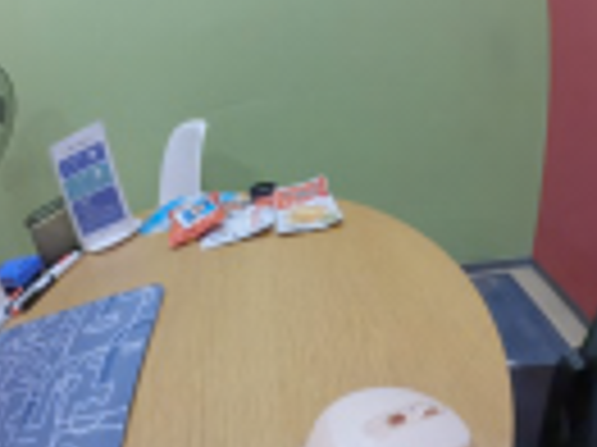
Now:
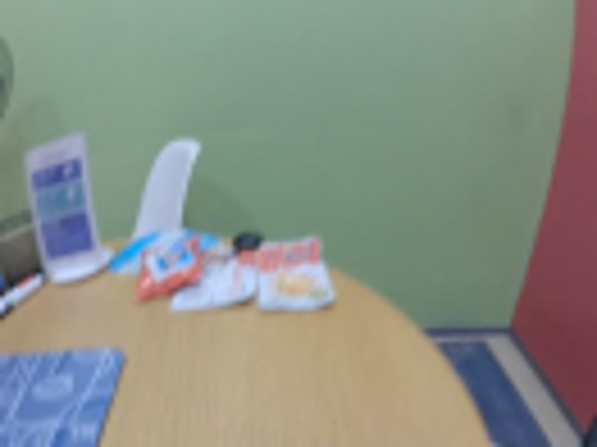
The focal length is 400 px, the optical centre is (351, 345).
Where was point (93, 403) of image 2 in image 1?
[139, 325]
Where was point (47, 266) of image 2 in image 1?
[83, 241]
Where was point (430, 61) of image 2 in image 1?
[411, 13]
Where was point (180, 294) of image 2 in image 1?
[207, 237]
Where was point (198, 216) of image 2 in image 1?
[214, 183]
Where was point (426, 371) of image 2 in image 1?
[427, 261]
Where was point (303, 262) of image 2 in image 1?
[313, 196]
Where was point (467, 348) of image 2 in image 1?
[493, 282]
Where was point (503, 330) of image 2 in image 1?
[526, 261]
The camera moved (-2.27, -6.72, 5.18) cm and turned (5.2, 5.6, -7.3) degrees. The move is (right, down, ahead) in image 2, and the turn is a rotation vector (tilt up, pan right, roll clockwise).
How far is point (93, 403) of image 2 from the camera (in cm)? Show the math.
In image 1: (139, 325)
Lens distortion: too large to triangulate
Depth by eye ≈ 28.6 cm
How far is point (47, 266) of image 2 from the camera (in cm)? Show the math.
In image 1: (83, 241)
Lens distortion: too large to triangulate
Depth by eye ≈ 44.0 cm
